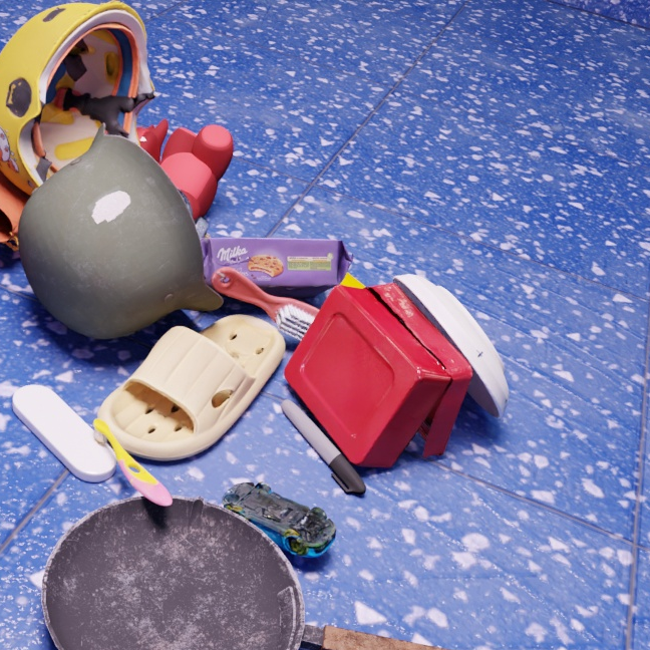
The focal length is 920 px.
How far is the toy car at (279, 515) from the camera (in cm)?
80.3
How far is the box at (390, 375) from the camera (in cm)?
91.7
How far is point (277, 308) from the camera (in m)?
0.98
